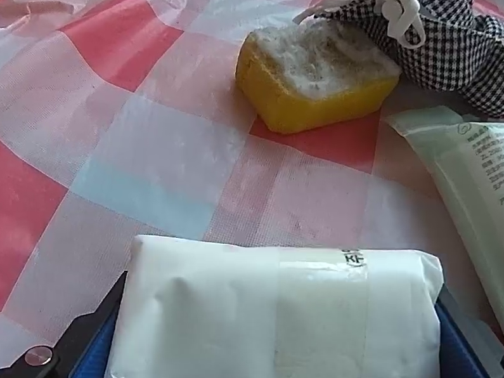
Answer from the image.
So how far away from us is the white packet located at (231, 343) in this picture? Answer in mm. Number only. 83
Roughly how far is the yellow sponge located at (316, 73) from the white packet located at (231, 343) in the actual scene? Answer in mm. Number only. 112
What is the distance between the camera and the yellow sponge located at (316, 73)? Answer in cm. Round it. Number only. 16
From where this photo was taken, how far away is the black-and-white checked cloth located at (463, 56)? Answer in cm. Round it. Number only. 16
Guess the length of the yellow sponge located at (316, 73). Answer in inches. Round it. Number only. 3
